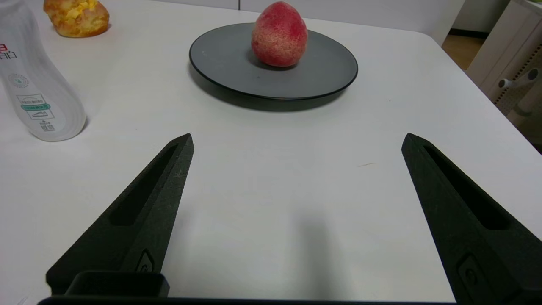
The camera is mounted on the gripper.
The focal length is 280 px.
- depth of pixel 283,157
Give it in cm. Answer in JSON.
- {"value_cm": 26.7}
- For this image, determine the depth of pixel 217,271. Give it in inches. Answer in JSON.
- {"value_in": 7.3}
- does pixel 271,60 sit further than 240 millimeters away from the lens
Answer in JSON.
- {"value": true}
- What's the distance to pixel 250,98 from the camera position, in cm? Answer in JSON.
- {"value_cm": 33.2}
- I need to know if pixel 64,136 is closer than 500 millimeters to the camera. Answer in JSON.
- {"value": true}
